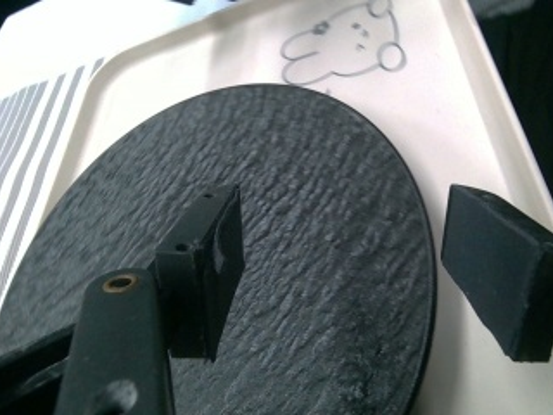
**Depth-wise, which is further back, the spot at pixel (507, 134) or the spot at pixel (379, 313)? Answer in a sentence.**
Of the spot at pixel (507, 134) and the spot at pixel (379, 313), the more distant from the viewpoint is the spot at pixel (507, 134).

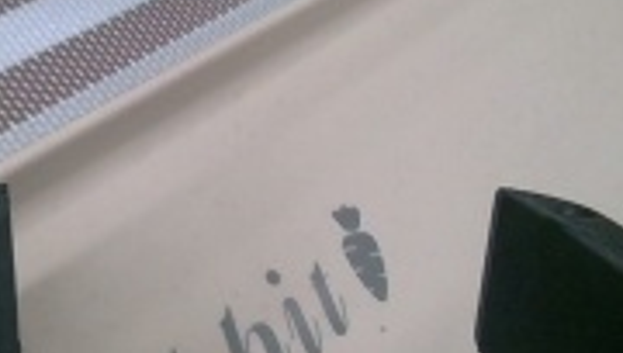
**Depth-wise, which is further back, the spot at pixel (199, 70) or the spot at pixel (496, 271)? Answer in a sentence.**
Of the spot at pixel (199, 70) and the spot at pixel (496, 271), the more distant from the viewpoint is the spot at pixel (199, 70).

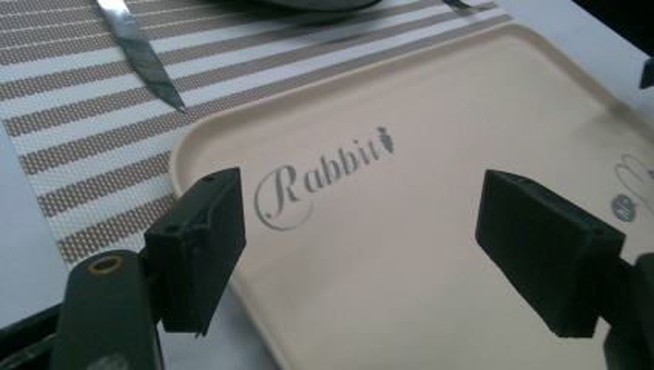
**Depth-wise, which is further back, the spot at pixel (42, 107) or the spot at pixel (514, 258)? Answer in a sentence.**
Of the spot at pixel (42, 107) and the spot at pixel (514, 258), the more distant from the viewpoint is the spot at pixel (42, 107).

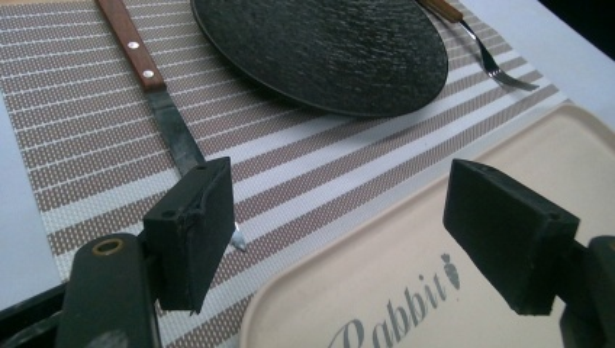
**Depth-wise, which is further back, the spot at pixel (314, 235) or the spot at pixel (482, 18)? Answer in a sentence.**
Of the spot at pixel (314, 235) and the spot at pixel (482, 18), the more distant from the viewpoint is the spot at pixel (482, 18).

